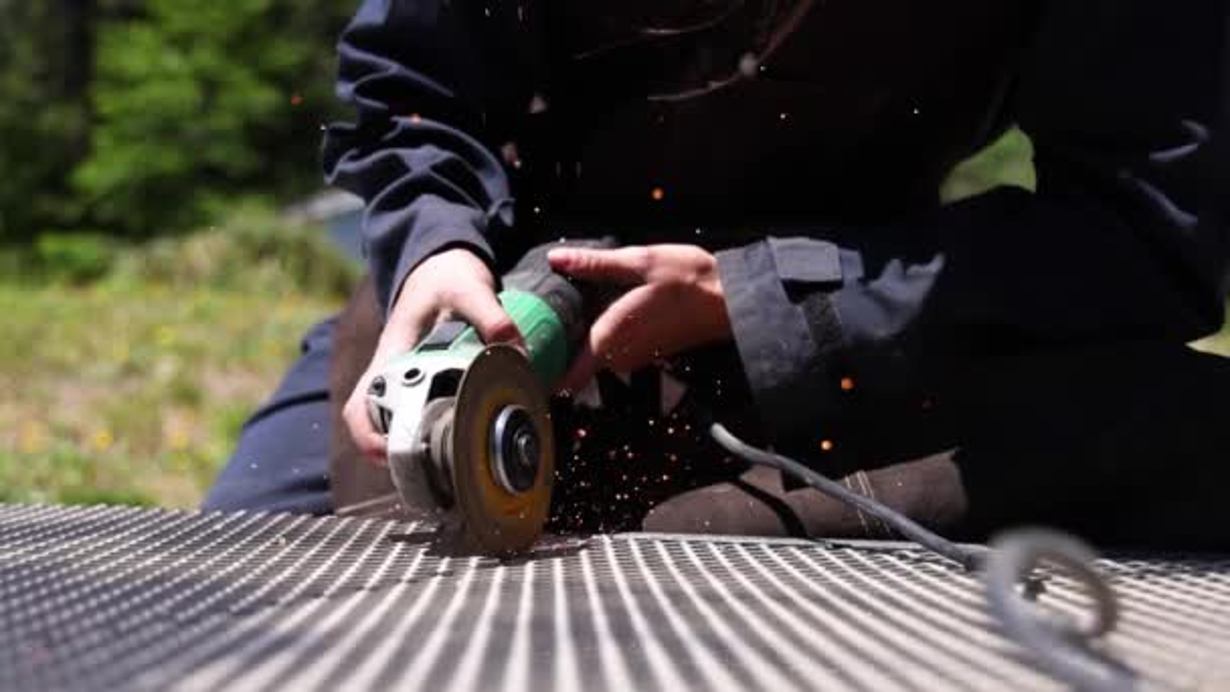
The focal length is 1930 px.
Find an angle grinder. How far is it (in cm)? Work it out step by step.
Location: (482, 415)
Endpoints: (446, 525), (539, 249)
Span in the image = √((539 - 446)² + (525 - 249)²) = 291 px
Real span ≈ 17.1 cm
Distance = focal length × real span / span in the image = 1930 × 17.1 / 291 = 113.4 cm
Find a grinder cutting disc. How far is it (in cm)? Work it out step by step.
Location: (502, 452)
Endpoints: (500, 344), (504, 551)
Span in the image = √((504 - 500)² + (551 - 344)²) = 207 px
Real span ≈ 12.2 cm
Distance = focal length × real span / span in the image = 1930 × 12.2 / 207 = 113.7 cm
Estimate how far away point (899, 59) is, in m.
1.40
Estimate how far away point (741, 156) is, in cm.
143.7
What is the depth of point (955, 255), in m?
1.31
